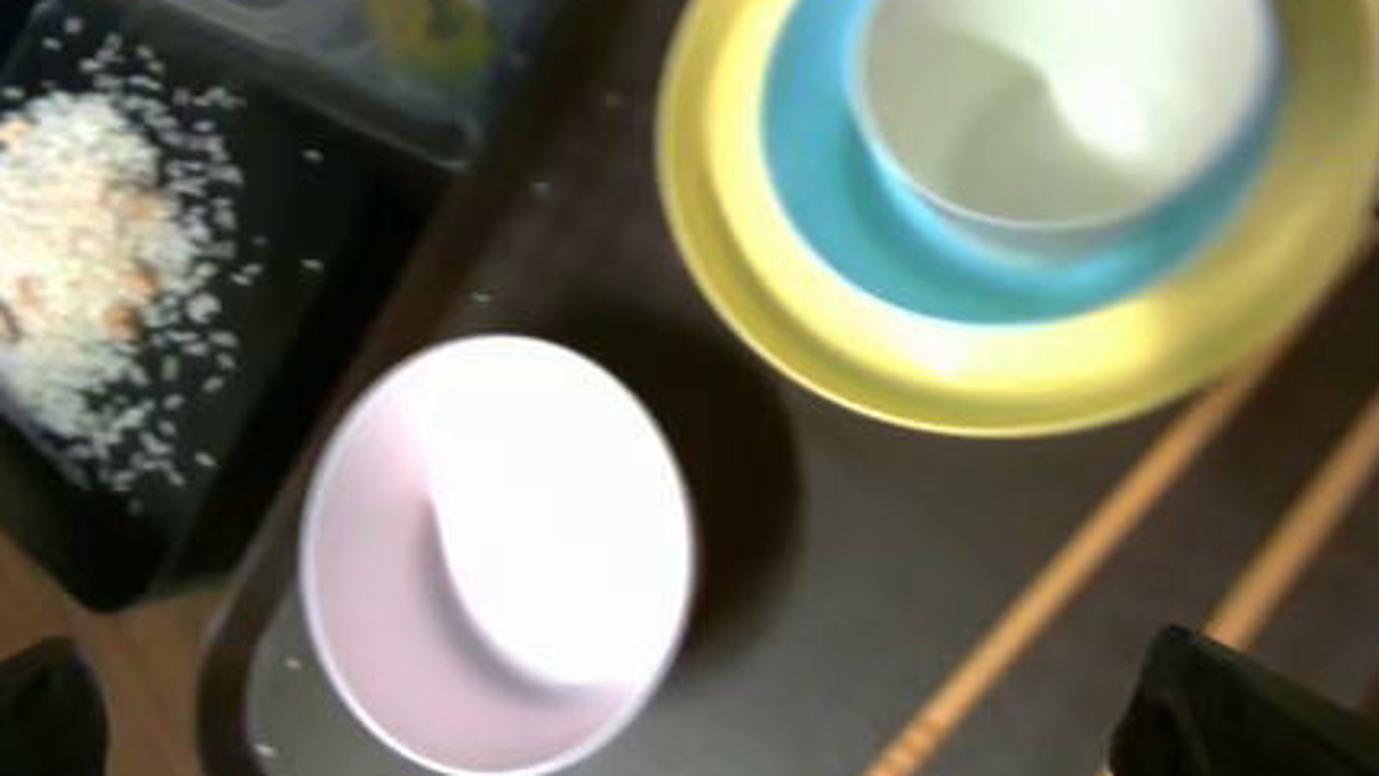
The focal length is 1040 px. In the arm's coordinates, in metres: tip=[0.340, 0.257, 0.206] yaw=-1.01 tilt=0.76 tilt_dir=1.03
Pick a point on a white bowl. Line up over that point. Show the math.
White bowl: pixel (495, 530)
Going straight down, the gripper lands at: (904, 640)
Offset right in the image ≈ -0.124 m
Offset up in the image ≈ 0.032 m
Image right, in the arm's axes = (cos(yaw), sin(yaw)) = (cos(-1.01), sin(-1.01)) = (0.532, -0.847)
Image up, in the arm's axes = (-sin(yaw), cos(yaw)) = (0.847, 0.532)
Move = offset right * image right + offset up * image up = -0.124 * (0.532, -0.847) + 0.032 * (0.847, 0.532) = (-0.039, 0.122) m
Goal = tip + move = (0.340, 0.257) + (-0.039, 0.122) = (0.301, 0.379) m
Distance to move = sqrt((-0.039)^2 + 0.122^2) = 0.128 m
Already lined up (within 0.02 m)? 0.128 >= 0.02, so no
